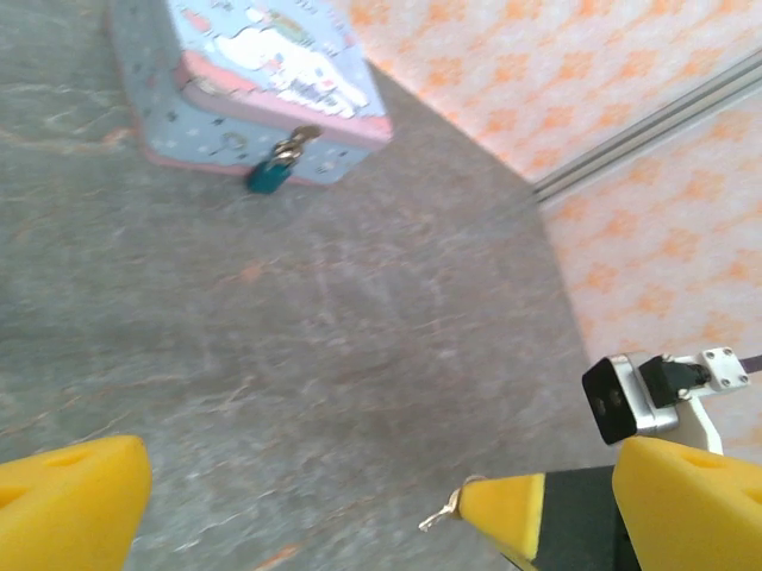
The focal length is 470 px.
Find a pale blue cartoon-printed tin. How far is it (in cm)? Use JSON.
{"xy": [223, 76], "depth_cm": 25.6}
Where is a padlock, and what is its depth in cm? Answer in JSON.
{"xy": [274, 171], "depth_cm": 33.0}
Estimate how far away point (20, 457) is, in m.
0.190
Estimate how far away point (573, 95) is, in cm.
70.2
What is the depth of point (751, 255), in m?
0.640
